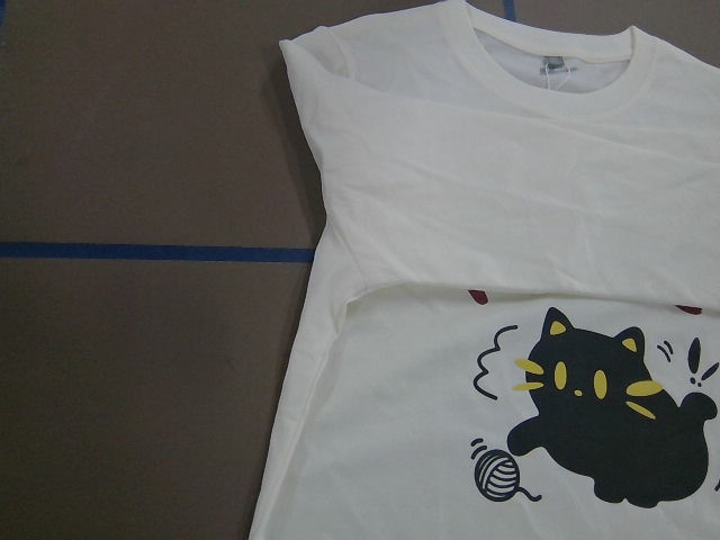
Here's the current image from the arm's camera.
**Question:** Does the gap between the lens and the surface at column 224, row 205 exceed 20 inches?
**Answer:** No.

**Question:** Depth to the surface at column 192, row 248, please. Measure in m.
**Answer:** Depth: 0.343 metres.

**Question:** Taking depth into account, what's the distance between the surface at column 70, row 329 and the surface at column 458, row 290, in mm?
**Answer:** Somewhere around 247 millimetres.

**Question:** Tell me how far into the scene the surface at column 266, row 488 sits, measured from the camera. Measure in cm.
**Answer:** It's about 30.5 centimetres away.

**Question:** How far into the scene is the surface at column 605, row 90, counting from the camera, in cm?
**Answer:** Around 44.5 centimetres.

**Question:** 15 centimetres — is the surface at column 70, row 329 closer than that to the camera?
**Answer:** No.

